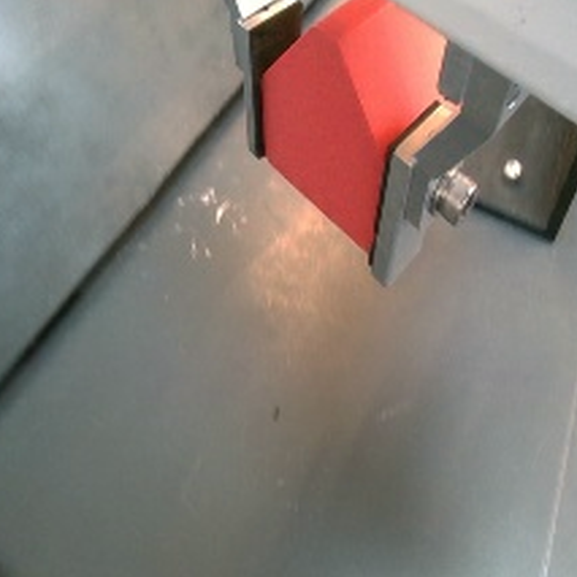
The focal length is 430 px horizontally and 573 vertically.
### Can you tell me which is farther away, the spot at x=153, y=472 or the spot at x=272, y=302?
the spot at x=272, y=302

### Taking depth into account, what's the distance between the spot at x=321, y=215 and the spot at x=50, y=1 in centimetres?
approximately 18.7 cm

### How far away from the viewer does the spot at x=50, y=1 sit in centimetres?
approximately 25.1 cm

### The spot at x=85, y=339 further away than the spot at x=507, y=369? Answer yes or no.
yes

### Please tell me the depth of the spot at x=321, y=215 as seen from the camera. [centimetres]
approximately 26.2 cm

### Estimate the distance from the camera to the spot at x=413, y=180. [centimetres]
approximately 11.1 cm

